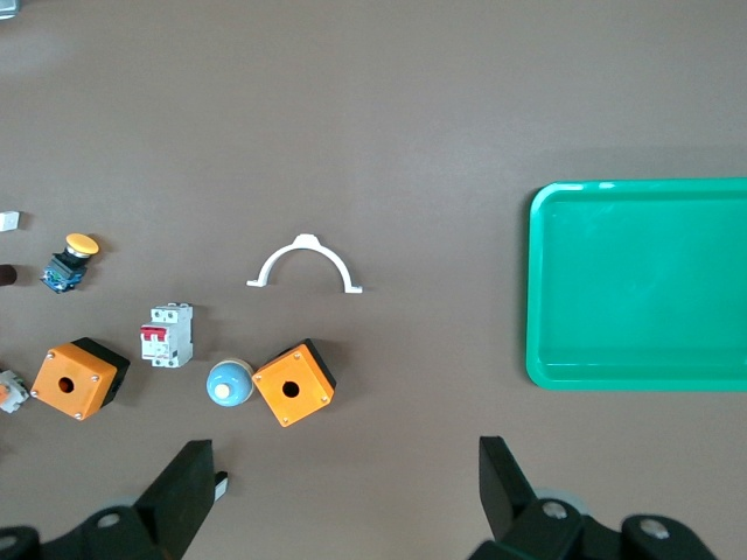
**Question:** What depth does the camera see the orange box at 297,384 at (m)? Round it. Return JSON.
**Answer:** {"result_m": 0.56}

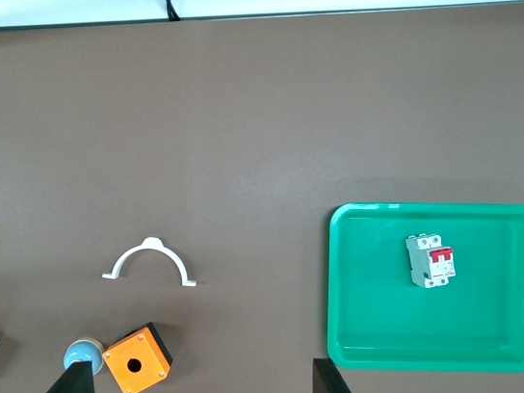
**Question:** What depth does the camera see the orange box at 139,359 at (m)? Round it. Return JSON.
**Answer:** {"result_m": 0.56}

